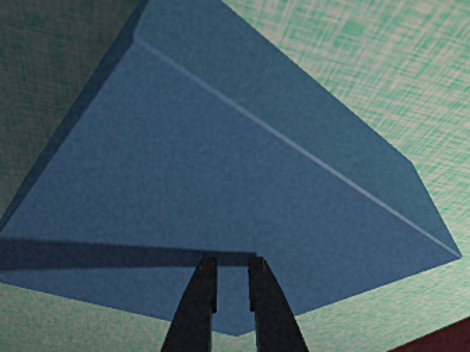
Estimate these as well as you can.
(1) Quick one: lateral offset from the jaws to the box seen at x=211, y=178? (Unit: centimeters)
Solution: 0.5 centimeters left
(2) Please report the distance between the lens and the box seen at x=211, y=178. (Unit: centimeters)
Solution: approx. 9.3 centimeters
